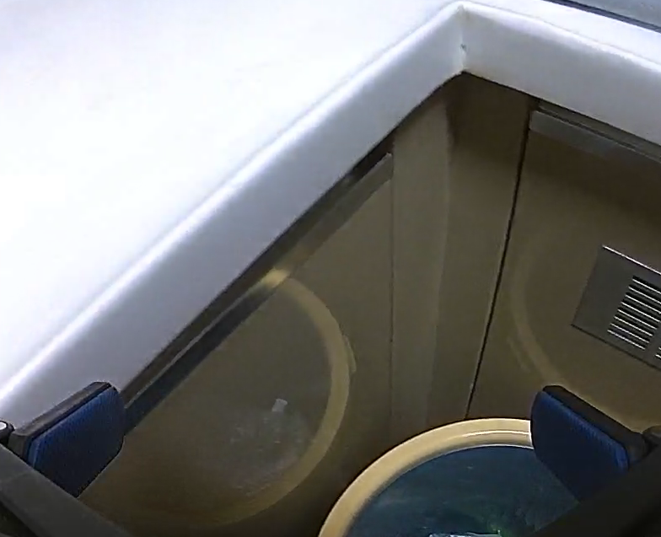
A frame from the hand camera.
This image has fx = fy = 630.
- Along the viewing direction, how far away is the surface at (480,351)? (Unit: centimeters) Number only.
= 52.1
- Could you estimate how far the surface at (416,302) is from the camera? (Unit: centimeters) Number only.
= 46.5
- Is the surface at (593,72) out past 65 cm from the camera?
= Nope
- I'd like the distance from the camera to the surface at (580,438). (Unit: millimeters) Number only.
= 114
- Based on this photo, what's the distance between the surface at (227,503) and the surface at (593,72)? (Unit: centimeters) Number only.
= 30.5
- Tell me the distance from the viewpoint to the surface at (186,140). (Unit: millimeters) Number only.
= 234
